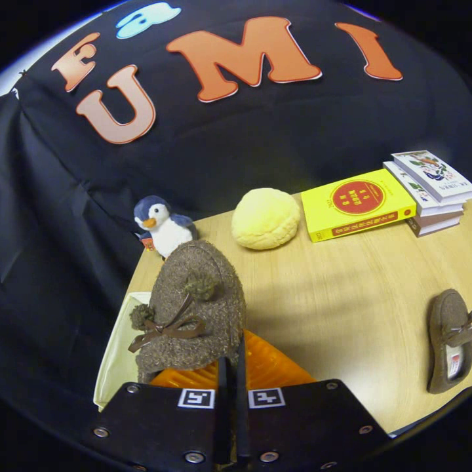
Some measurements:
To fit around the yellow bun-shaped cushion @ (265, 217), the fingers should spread 6 inches.
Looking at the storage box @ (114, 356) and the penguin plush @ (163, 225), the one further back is the penguin plush.
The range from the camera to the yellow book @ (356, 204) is 18 inches.
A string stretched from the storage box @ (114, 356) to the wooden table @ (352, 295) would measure 18 inches.
